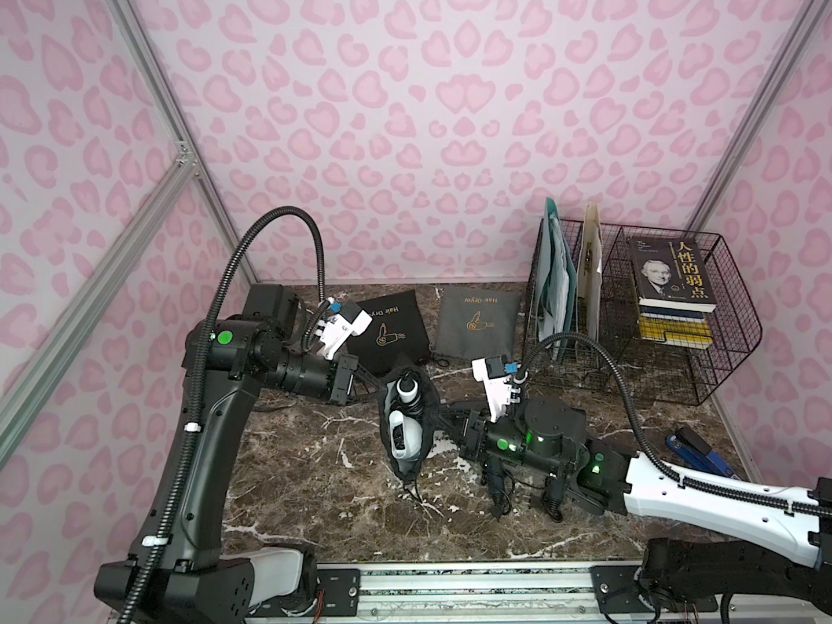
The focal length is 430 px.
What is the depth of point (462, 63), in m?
0.848
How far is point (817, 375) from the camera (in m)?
0.800
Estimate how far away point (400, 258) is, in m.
1.216
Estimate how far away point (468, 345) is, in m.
1.090
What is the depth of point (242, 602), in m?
0.442
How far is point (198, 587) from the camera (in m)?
0.364
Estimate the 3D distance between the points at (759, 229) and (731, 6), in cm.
43.1
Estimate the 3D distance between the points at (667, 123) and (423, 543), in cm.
99.3
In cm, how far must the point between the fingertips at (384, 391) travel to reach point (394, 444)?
8.7
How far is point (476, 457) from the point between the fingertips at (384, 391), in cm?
16.4
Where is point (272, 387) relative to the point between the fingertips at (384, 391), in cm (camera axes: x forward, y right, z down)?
-10.1, -12.8, -2.2
